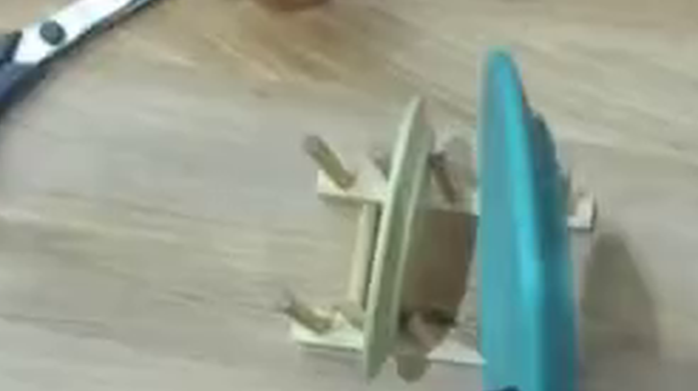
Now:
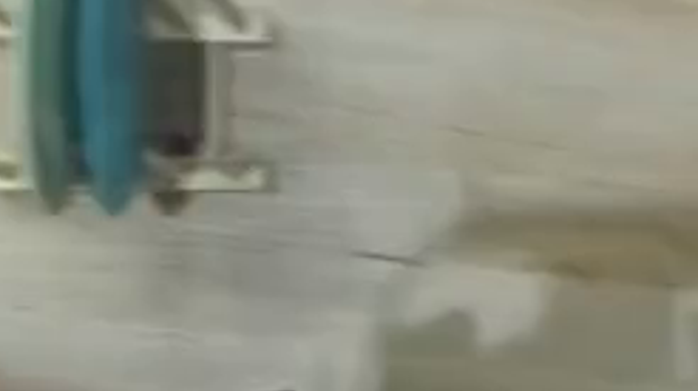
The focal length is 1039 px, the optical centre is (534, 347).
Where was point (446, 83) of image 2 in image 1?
out of view
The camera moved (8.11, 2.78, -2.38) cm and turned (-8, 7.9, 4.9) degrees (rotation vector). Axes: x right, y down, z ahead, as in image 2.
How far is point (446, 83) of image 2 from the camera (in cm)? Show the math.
Match in image 1: out of view, so can't triangulate
Depth ≈ 49.4 cm
